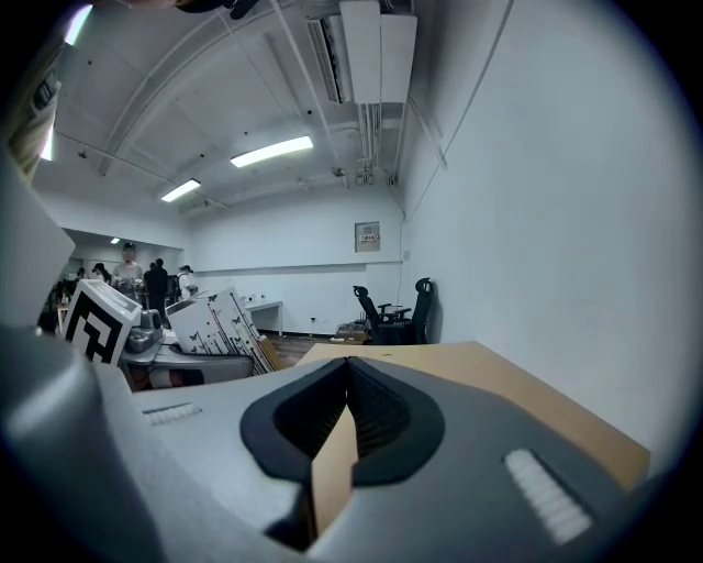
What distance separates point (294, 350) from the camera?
257.6 centimeters
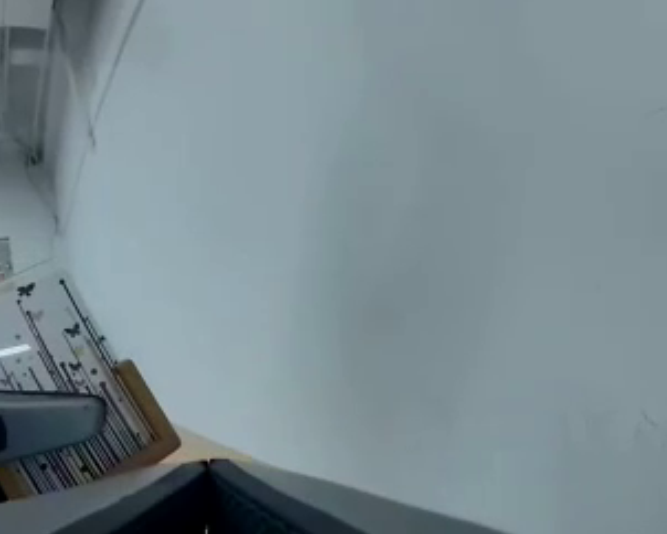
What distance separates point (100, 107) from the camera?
118.0 centimeters
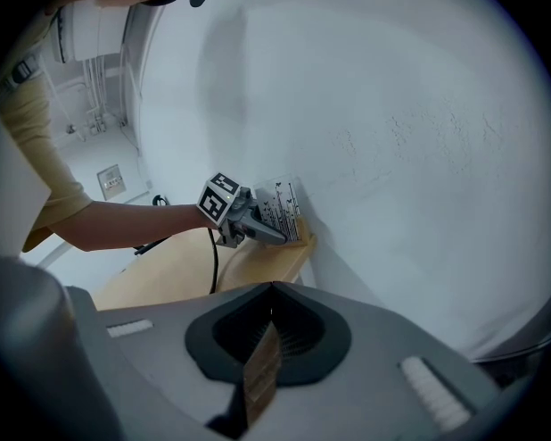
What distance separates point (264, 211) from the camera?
27.5 centimeters
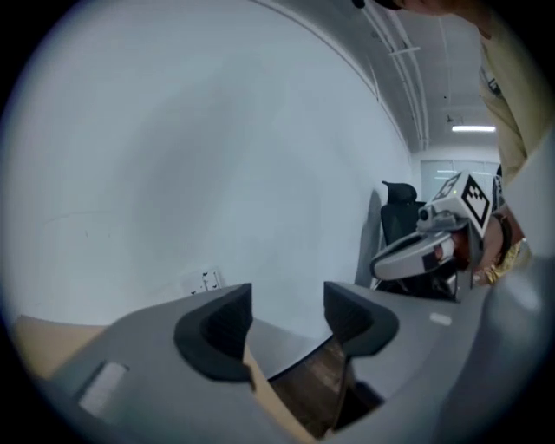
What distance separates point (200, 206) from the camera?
27.7 centimeters
